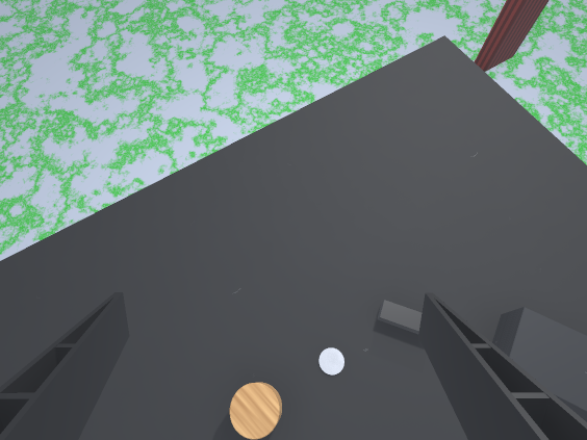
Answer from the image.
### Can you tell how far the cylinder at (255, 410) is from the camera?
0.33 meters.

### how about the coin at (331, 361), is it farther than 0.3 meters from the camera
yes

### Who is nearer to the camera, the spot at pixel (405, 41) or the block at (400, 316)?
It's the block at (400, 316).

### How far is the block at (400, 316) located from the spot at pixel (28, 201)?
Approximately 1.58 meters.

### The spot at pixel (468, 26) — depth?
Maybe 1.71 meters.

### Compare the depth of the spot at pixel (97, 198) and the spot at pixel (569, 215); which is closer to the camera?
The nearer one is the spot at pixel (569, 215).

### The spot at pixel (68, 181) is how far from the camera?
Approximately 1.48 meters.

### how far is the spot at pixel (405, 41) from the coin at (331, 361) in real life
About 1.68 meters apart.

